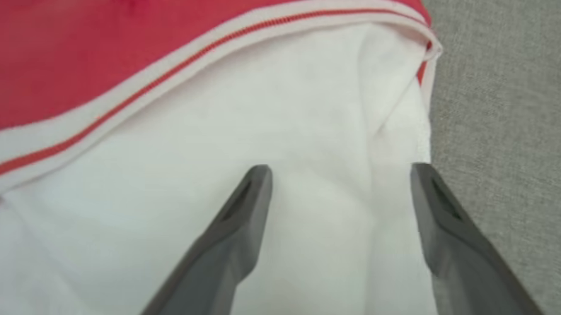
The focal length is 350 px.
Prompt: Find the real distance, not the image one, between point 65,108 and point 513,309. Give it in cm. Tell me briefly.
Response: The actual distance between point 65,108 and point 513,309 is close to 13.3 centimetres.

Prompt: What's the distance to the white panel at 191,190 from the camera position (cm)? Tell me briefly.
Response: The z-distance from the camera to the white panel at 191,190 is 11.6 centimetres.

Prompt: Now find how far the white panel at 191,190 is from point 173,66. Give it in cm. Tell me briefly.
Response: The segment joining point 173,66 and the white panel at 191,190 has a length of 4.0 centimetres.

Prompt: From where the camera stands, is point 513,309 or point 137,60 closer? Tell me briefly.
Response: Point 513,309 and point 137,60 differ in depth, and the closer of them is point 513,309.

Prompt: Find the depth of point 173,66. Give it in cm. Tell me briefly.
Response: Measured from the camera, point 173,66 is 11.5 centimetres away.

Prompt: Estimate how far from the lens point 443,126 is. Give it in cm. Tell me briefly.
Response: Relative to the camera, point 443,126 sits at a depth of 12.8 centimetres.

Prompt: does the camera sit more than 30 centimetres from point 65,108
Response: No

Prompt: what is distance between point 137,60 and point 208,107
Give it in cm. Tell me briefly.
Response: A straight line from point 137,60 to point 208,107 would be 2.8 centimetres long.

